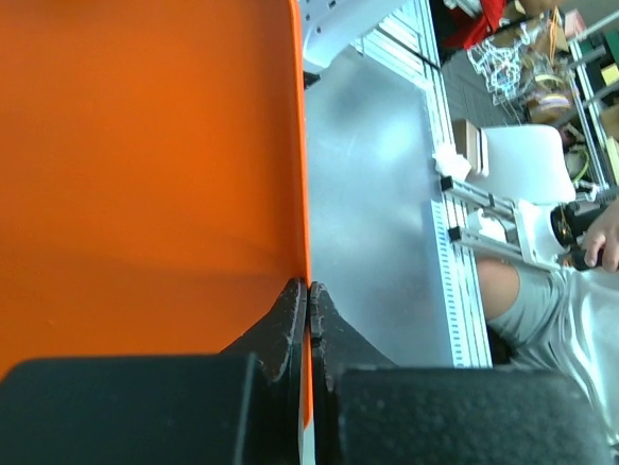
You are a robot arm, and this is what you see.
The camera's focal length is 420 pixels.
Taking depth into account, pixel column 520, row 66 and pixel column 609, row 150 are 1.13 meters apart.
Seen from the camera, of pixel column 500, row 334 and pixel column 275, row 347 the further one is pixel column 500, row 334.
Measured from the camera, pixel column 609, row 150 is 3.01 meters away.
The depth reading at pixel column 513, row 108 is 3.75 meters.
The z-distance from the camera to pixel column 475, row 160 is 1.42 meters.
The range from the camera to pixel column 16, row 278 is 0.15 meters.
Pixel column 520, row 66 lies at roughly 3.65 meters from the camera.
